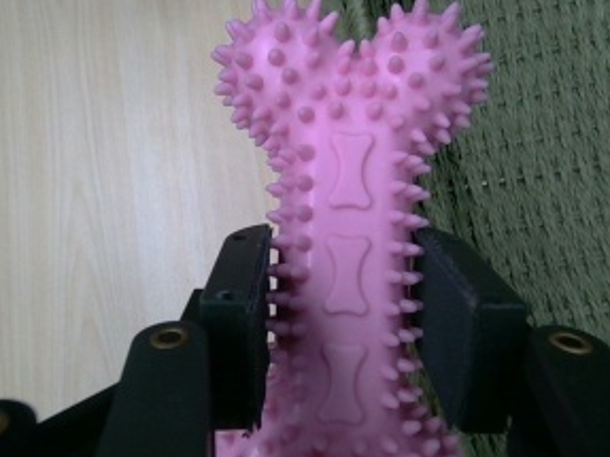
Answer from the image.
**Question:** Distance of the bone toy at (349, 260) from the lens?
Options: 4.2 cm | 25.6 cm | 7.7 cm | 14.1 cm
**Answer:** 7.7 cm

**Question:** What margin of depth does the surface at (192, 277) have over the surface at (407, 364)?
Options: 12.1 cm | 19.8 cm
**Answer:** 19.8 cm

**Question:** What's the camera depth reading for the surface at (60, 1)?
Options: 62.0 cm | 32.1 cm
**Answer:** 32.1 cm

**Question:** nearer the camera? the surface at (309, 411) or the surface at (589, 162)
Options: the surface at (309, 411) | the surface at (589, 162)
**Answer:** the surface at (309, 411)

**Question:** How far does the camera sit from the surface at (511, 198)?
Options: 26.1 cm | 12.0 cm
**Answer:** 26.1 cm

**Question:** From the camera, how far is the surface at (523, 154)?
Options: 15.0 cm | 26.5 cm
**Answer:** 26.5 cm

